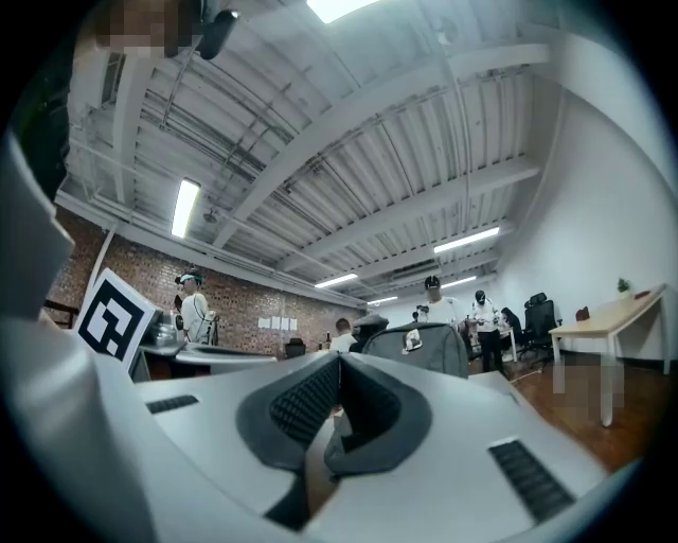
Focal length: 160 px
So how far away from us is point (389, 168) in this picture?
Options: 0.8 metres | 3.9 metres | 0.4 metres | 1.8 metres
1.8 metres

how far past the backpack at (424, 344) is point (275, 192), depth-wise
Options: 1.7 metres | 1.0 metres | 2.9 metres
1.7 metres

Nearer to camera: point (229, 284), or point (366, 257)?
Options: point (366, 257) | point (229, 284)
point (229, 284)

